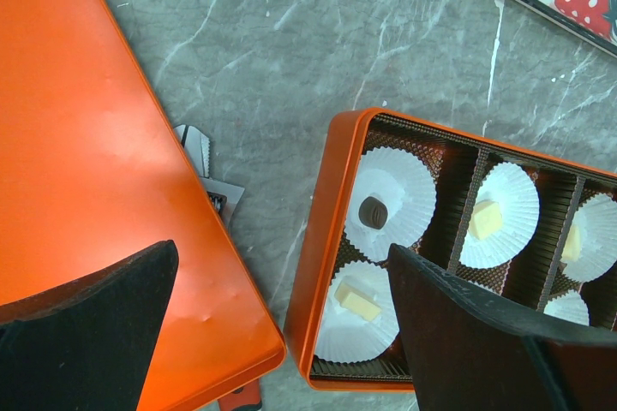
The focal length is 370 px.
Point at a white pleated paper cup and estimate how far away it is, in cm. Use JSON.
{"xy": [356, 338], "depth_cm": 30.3}
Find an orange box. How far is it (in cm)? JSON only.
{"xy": [458, 154], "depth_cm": 29.2}
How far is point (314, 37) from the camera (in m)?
0.272
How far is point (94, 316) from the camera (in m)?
0.090
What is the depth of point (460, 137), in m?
0.261
